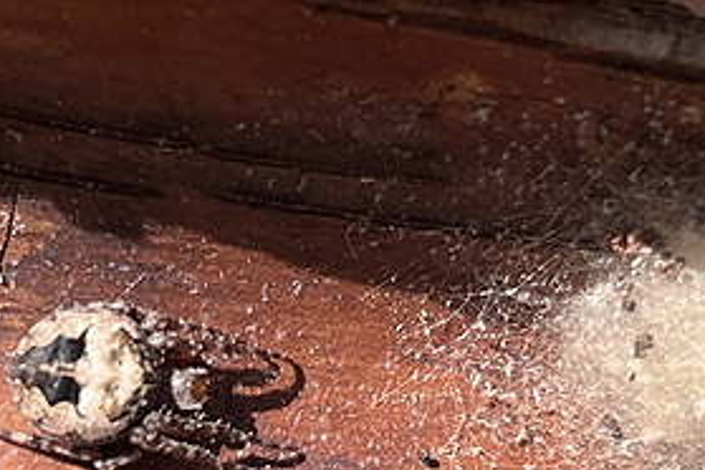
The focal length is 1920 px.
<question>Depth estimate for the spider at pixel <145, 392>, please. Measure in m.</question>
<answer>I'd estimate 0.115 m.</answer>
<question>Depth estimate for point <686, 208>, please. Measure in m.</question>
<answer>I'd estimate 0.122 m.</answer>
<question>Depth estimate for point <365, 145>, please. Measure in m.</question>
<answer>I'd estimate 0.120 m.</answer>
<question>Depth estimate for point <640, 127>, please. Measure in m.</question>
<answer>I'd estimate 0.120 m.</answer>
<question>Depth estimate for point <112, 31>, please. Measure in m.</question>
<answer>I'd estimate 0.114 m.</answer>
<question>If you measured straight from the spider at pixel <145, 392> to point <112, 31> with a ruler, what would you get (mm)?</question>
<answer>About 22 mm, straight-line.</answer>
